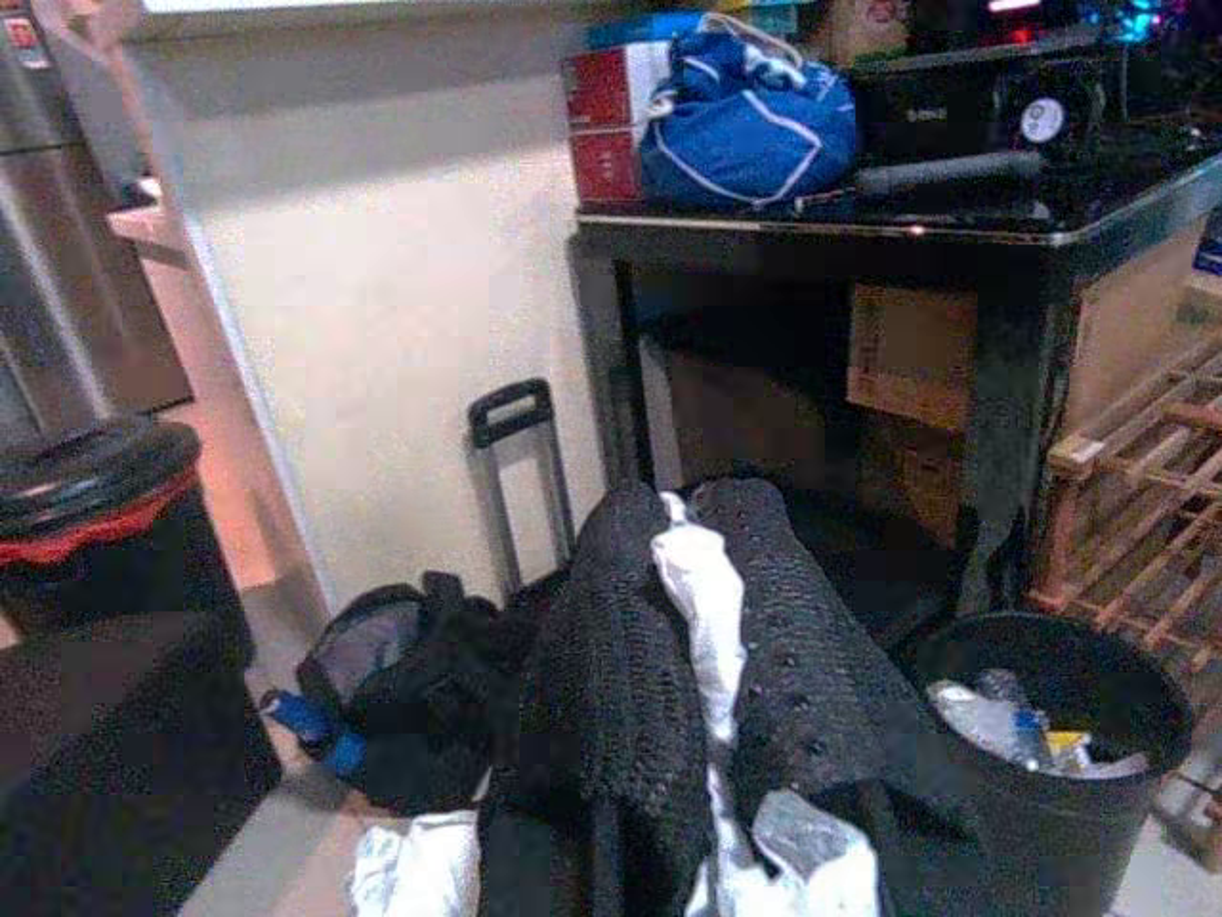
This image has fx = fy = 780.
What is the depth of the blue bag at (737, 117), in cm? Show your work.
Physical size ≈ 27.0 cm
Endpoints: (649, 104), (855, 135)
Size in pixels = √((855 − 649)² + (135 − 104)²) = 208 px
Distance from the camera = focal length × physical size / size in pixels = 780 × 27.0 / 208 = 101.2 cm
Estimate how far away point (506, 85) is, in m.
1.100
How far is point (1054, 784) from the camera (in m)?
0.683
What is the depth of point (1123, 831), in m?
0.712
